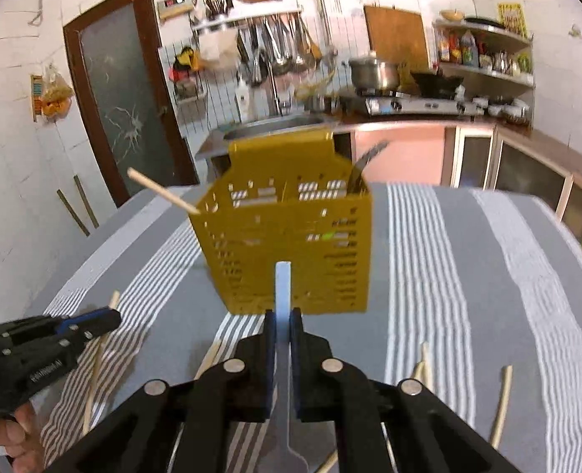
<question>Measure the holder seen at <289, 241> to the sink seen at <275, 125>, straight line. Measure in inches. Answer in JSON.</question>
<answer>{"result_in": 41.4}</answer>
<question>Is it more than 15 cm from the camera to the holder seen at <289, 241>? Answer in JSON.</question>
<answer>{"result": true}</answer>
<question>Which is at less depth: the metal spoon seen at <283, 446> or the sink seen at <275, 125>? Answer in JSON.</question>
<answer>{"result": "metal spoon"}</answer>
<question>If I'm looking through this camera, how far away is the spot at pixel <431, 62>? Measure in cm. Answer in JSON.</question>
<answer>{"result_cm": 125.2}</answer>
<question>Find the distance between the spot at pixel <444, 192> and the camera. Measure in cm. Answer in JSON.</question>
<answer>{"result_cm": 42.3}</answer>
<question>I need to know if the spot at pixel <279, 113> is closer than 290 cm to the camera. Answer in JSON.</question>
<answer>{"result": true}</answer>
